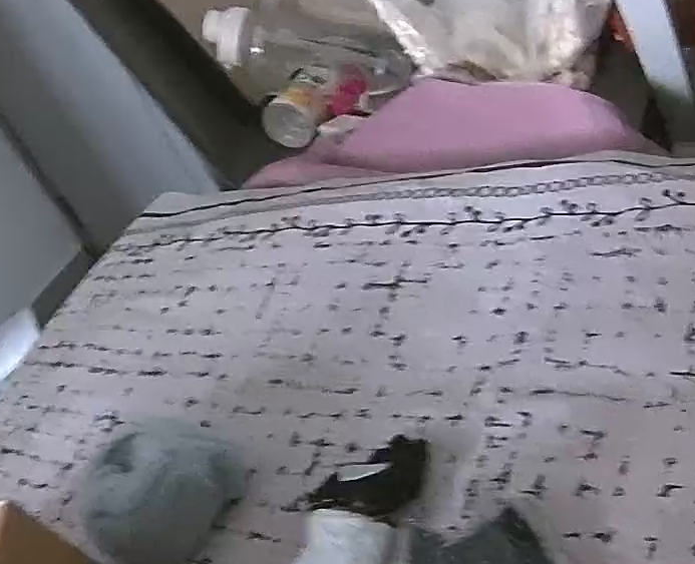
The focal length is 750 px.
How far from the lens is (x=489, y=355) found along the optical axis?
42.6cm

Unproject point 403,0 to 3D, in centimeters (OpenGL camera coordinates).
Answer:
(6.3, 27.7, -70.1)

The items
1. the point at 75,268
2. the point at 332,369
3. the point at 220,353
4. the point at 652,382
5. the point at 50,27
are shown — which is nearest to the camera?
the point at 652,382

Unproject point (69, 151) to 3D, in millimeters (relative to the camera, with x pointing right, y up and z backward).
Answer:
(-603, 305, -1574)

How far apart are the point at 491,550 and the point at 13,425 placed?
1.397 feet

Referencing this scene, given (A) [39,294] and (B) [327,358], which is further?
(A) [39,294]

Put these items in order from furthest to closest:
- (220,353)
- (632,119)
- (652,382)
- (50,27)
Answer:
(50,27) → (632,119) → (220,353) → (652,382)

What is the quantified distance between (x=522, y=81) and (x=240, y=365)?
0.392m

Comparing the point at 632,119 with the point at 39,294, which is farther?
the point at 39,294

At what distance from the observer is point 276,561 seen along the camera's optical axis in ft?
1.229

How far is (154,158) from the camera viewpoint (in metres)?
1.484

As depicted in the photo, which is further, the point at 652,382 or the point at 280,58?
the point at 280,58

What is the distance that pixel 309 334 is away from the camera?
499 mm

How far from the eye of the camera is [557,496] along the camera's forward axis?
329mm

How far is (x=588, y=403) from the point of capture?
0.368m

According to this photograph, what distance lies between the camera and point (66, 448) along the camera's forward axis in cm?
51.2

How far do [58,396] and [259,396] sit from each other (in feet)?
0.637

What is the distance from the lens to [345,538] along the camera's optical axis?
0.332 meters

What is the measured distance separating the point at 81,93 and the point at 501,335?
1.247 metres

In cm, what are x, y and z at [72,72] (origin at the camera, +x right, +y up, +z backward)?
(-52.7, 43.5, -139.1)

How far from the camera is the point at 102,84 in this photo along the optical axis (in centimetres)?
139.4

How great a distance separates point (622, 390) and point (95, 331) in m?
0.433

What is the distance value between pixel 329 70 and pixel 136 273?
343 mm
